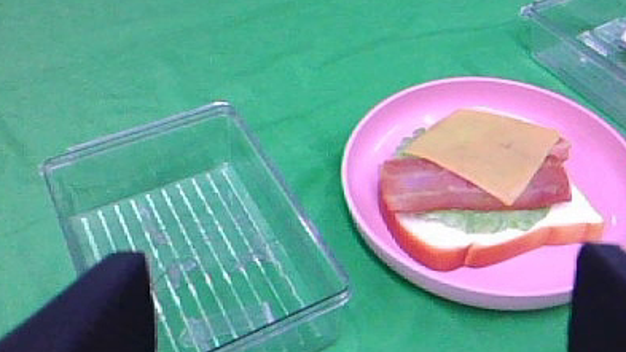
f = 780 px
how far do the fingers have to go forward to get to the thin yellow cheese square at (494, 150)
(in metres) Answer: 0.400 m
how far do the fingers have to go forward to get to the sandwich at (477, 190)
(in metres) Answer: 0.364 m
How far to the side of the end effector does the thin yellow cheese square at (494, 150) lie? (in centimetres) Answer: 10.1 cm to the right
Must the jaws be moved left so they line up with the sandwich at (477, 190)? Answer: no
